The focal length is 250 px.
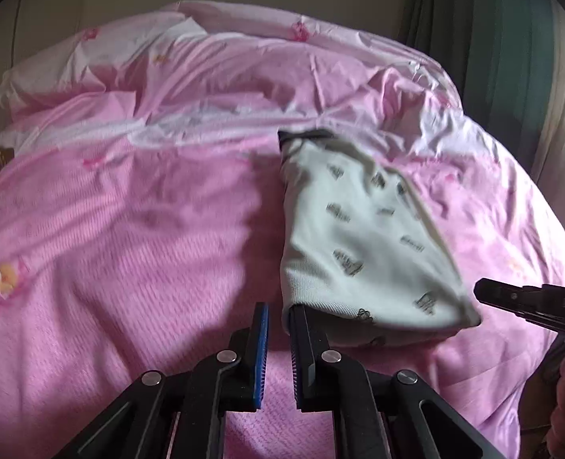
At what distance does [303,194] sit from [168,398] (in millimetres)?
171

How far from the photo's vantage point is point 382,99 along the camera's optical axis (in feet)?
1.51

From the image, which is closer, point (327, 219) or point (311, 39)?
point (327, 219)

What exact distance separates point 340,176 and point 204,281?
16.4 centimetres

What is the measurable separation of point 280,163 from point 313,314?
20.8cm

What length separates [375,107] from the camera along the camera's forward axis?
446 millimetres

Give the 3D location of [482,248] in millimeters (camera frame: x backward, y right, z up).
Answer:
(-280, 300, -22)

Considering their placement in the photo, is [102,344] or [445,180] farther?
[445,180]

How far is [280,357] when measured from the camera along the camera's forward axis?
0.427 feet

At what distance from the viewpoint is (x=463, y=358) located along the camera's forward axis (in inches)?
5.94

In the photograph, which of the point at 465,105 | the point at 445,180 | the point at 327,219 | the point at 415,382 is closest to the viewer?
the point at 415,382

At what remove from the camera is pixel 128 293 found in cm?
12.3

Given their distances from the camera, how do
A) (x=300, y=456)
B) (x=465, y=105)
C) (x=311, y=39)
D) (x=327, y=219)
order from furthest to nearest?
(x=465, y=105) > (x=311, y=39) > (x=327, y=219) > (x=300, y=456)

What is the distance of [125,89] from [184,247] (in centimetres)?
53.6

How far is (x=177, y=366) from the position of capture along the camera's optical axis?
10.3cm

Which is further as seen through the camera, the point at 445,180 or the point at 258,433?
the point at 445,180

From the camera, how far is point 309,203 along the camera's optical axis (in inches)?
7.57

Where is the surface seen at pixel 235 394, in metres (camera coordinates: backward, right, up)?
(-0.061, -0.014, -0.049)

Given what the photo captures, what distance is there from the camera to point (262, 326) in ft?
0.31

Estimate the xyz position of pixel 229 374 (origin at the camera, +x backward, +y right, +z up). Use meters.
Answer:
(-0.068, -0.017, -0.046)

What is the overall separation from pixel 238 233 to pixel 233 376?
0.12 m

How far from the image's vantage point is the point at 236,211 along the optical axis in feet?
0.67

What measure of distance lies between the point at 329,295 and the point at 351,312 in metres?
0.02
